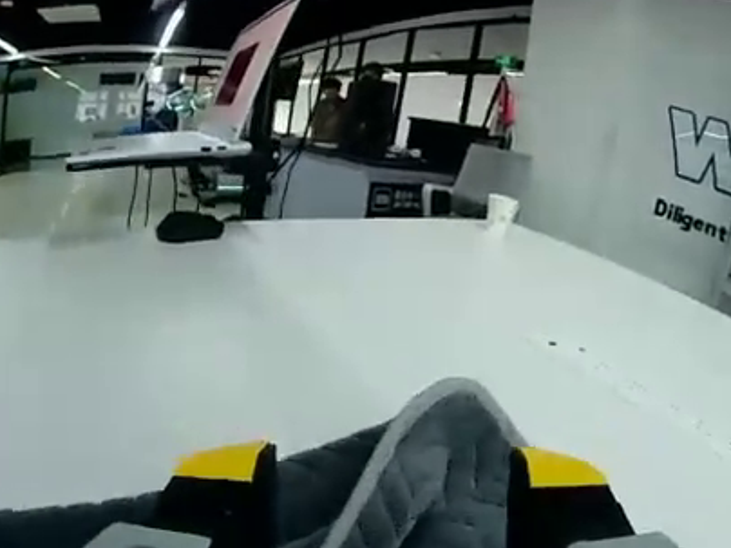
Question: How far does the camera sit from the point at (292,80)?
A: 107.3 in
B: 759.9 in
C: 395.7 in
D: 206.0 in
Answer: A

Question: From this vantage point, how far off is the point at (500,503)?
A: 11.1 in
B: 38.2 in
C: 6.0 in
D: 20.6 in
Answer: C

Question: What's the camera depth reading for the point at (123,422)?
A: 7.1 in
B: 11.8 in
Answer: A

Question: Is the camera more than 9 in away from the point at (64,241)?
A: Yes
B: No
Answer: A

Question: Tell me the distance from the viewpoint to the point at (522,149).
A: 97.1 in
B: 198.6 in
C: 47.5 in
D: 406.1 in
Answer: A

